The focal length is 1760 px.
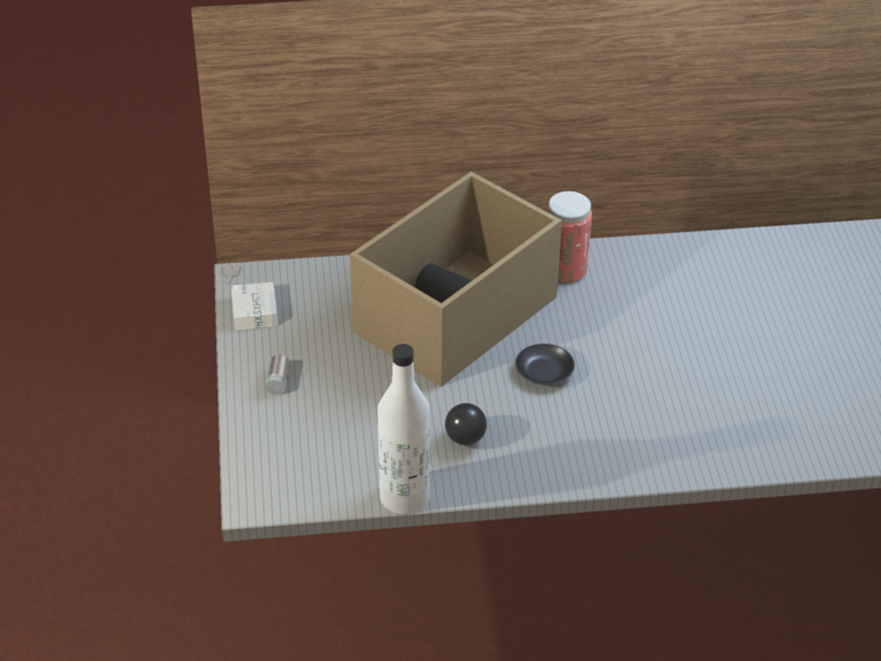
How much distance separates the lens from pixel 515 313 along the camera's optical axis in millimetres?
2955

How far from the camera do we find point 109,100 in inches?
185.01

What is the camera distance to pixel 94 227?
4.299 m

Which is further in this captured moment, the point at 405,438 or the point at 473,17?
the point at 473,17

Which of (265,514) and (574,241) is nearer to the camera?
(265,514)

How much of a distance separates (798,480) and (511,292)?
0.558 metres

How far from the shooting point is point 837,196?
3616 mm

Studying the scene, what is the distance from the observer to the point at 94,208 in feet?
14.287

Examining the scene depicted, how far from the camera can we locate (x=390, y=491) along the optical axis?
2646mm

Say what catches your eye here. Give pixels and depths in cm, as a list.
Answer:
- bottle (404, 438): 256.2 cm
- bowl (545, 363): 291.3 cm

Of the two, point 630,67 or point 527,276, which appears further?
point 630,67

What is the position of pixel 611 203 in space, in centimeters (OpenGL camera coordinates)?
(34.6, 25.7, -356.0)

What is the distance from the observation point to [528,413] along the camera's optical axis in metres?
2.832

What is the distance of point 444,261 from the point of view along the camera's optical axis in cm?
308.0

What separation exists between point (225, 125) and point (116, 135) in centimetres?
133.3

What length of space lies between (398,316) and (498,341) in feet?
0.645

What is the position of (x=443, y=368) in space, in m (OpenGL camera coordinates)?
(0.005, -0.061, -2.854)

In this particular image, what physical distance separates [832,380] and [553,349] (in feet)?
1.508
